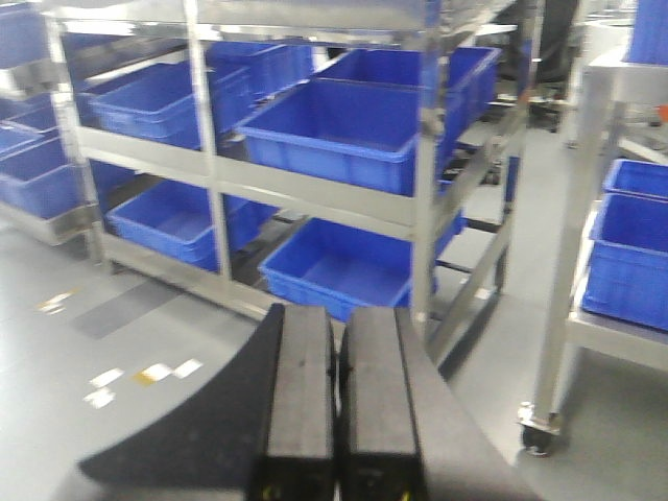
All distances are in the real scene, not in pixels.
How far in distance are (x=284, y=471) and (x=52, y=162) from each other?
2388 mm

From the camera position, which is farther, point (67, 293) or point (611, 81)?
point (67, 293)

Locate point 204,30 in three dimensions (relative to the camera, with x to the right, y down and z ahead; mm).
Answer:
(-288, -484, 1275)

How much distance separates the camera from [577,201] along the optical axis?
915 mm

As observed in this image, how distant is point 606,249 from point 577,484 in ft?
1.84

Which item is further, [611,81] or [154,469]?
[611,81]

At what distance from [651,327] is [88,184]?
1.76m

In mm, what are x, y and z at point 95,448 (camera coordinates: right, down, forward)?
(-568, 554, 1310)

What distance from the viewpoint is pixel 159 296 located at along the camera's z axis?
187.1 centimetres

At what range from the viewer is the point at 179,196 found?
2014mm

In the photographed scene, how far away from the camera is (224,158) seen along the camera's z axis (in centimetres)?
145.2

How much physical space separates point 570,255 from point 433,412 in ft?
3.20

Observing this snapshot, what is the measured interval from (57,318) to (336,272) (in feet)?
3.28

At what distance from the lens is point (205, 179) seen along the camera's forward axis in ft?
4.91

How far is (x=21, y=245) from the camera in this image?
91.31 inches

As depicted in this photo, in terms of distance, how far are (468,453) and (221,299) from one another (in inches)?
66.89

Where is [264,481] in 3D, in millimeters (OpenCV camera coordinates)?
(-7, 33, 67)

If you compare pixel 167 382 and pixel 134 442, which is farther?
pixel 167 382

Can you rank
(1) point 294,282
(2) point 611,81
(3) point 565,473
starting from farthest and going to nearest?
(1) point 294,282, (3) point 565,473, (2) point 611,81

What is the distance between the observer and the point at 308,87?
60.77 inches

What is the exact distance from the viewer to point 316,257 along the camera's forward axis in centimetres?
163.3

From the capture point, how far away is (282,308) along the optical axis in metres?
0.10

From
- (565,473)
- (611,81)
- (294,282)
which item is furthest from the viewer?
(294,282)
